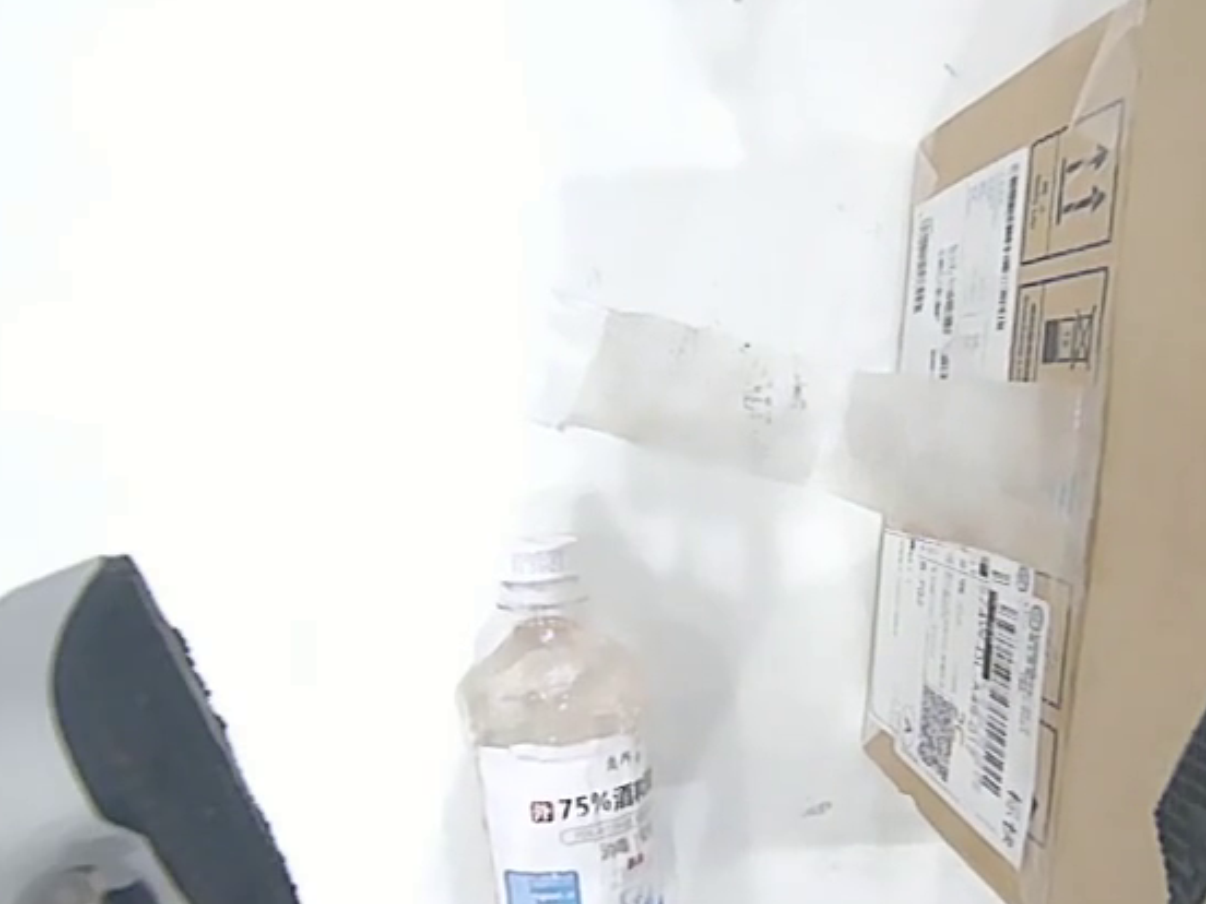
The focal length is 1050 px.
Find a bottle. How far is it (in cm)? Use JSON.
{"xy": [556, 693], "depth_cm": 34.8}
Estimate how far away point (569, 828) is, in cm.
34.9
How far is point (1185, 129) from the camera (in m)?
0.191
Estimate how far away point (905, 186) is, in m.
0.384
